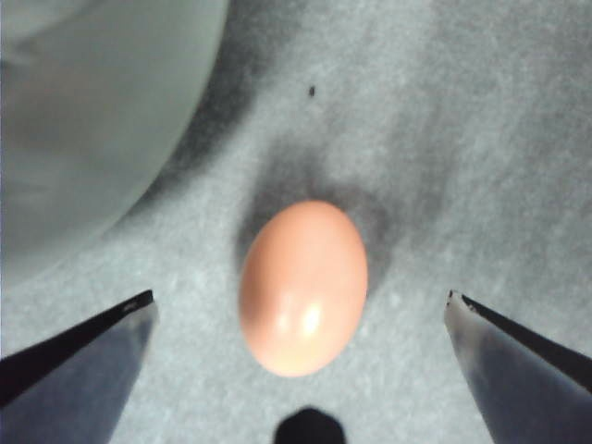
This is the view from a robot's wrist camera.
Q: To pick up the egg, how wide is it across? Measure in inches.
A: 1.7 in
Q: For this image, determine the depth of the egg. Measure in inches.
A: 5.2 in
